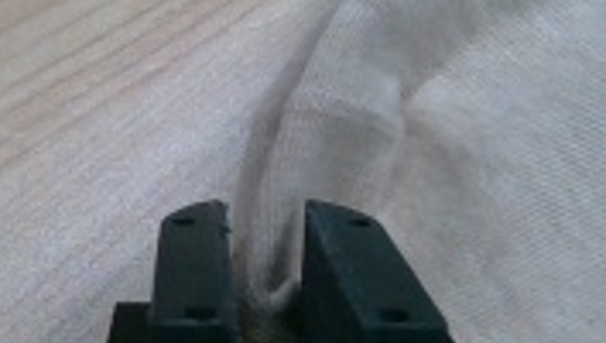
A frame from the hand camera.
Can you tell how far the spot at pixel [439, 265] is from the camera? It's roughly 10.4 cm from the lens.
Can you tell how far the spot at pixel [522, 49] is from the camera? It's roughly 12.8 cm from the lens.
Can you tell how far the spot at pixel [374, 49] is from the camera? It's roughly 12.0 cm from the lens.
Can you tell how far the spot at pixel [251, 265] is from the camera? It's roughly 10.2 cm from the lens.
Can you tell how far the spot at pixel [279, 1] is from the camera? It's roughly 15.3 cm from the lens.
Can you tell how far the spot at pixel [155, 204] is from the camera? It's roughly 12.5 cm from the lens.
